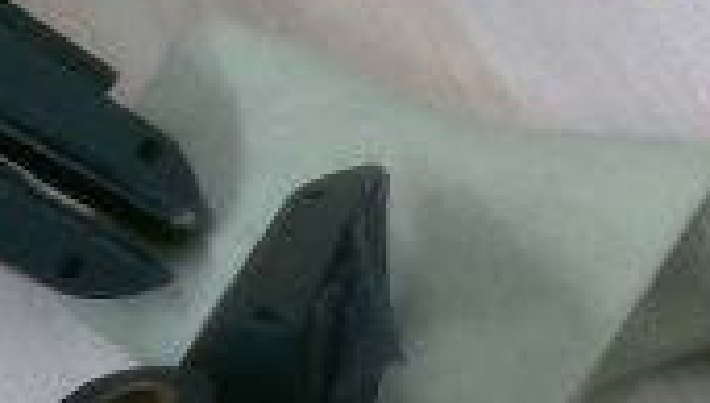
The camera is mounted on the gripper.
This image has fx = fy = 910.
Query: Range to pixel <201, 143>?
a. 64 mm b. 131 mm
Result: b
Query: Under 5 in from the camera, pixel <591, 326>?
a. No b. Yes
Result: b
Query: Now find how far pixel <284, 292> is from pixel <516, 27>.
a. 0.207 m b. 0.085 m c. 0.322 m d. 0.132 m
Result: b
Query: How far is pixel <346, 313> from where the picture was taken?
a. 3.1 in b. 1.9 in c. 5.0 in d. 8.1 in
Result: a
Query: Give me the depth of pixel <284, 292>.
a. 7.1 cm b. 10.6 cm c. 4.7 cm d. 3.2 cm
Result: a
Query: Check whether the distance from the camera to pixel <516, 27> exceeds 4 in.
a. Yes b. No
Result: a
